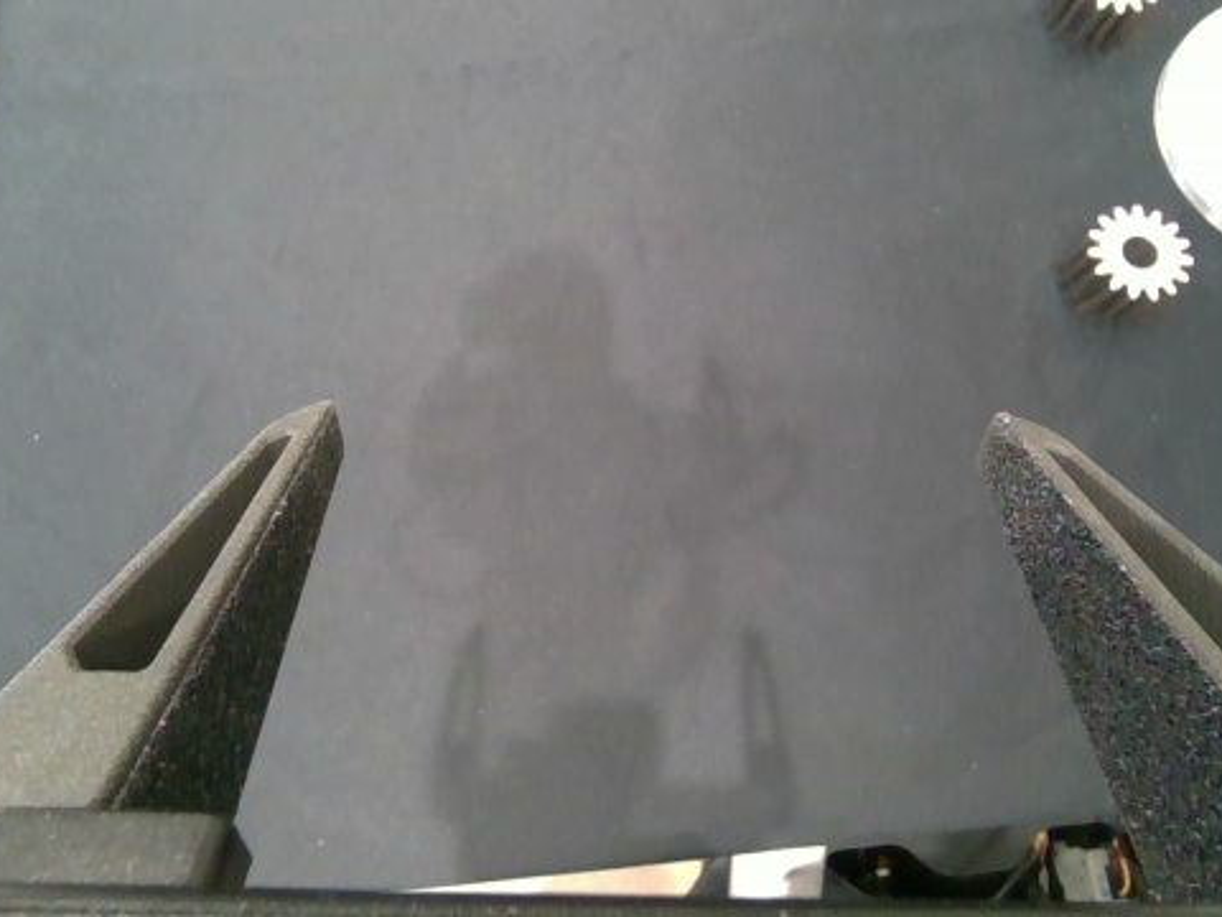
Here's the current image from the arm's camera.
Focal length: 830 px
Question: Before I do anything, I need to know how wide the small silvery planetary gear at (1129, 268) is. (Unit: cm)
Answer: Around 3.6 cm.

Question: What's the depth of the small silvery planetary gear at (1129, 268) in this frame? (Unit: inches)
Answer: Around 13.1 in.

